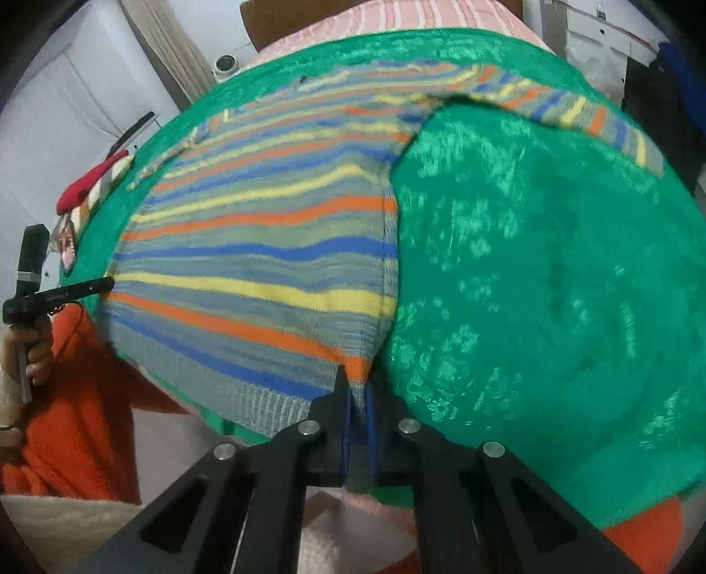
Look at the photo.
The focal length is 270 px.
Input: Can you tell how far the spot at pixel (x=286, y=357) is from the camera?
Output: 12.2 centimeters
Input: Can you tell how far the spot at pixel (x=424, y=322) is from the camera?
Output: 11.9 centimeters
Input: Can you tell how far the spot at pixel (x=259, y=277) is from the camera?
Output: 15.0 centimeters
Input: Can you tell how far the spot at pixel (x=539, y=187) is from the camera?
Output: 13.4 centimeters
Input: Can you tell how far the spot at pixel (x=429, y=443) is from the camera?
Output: 6.8 centimeters
